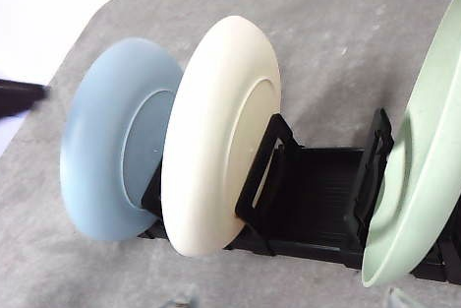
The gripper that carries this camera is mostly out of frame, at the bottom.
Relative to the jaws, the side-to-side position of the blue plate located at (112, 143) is 15.2cm to the left.
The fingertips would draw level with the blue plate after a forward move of 25.6cm.
